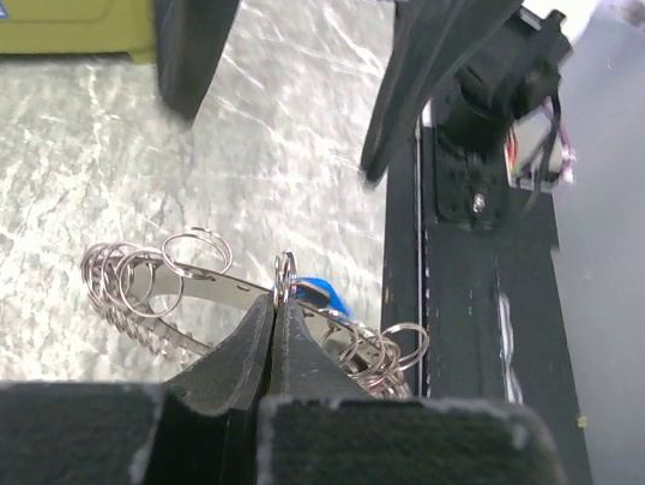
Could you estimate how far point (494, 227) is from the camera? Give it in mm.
436
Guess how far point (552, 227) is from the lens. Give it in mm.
443
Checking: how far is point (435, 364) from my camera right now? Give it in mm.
368
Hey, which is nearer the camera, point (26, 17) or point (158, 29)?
point (158, 29)
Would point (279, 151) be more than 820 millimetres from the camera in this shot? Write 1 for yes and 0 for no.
0
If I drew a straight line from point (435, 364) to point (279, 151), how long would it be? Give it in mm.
244
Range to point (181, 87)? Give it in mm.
112
